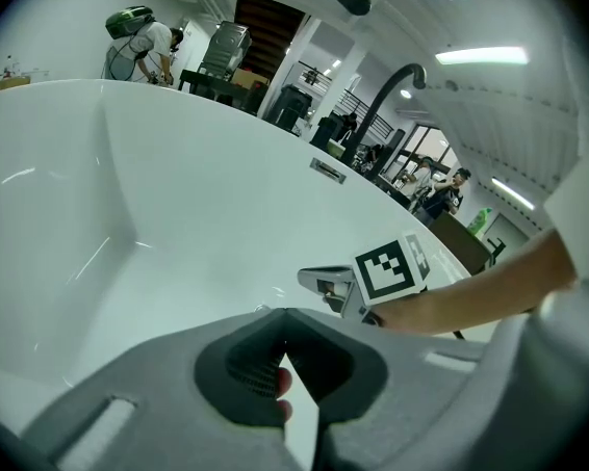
I'm wondering how far the point at (387,299) is from the point at (363,299). Answer in inches.

1.0 inches

I'm wondering how far the point at (311,275) is from the point at (385,283).
[A] 1.2 inches [B] 4.7 inches [C] 3.0 inches [D] 1.9 inches

B

I'm wondering how far the point at (402,246) is from the point at (215,307).
[A] 30.3 inches [B] 9.2 inches [C] 20.3 inches [D] 13.7 inches

C

Guess how far the point at (311,275) is from the lens.
[A] 14.5 inches [B] 9.6 inches

B

Between the point at (383,313) and the point at (215,307), which is further from where the shot was taken?
[A] the point at (383,313) [B] the point at (215,307)

B

Estimate the distance from the camera to the point at (402,246).
[A] 5.5 inches [B] 3.4 inches

A

What's the range from the camera to the point at (363,299)?
[A] 27.8 inches [B] 13.1 inches [C] 6.2 inches [D] 2.9 inches

C

